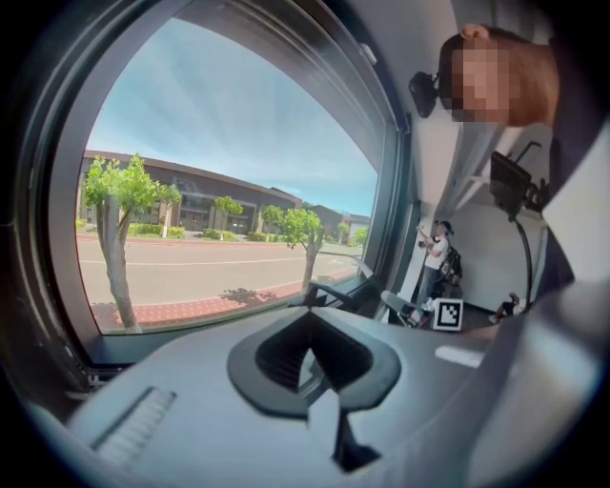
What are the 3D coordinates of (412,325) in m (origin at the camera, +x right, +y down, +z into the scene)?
(0.250, 0.198, 0.267)

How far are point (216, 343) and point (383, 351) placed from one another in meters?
0.081

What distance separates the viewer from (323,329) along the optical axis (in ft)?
0.280

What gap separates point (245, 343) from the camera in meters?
0.060

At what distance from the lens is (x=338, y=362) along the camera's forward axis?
74mm

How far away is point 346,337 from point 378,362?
24 mm

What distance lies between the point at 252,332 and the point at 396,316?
1.285 ft

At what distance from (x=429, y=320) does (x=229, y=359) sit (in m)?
0.395

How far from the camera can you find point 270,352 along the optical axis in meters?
0.065

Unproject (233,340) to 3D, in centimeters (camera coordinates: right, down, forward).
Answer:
(-3.7, 5.1, 6.1)

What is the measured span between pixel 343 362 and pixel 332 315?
3.1 cm

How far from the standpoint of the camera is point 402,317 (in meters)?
0.296

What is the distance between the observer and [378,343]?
0.060 meters

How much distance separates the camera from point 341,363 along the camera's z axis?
0.071m

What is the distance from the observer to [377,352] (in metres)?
0.054

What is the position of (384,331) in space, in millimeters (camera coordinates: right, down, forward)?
(45, 52, 69)

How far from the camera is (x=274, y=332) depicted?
7.3 centimetres
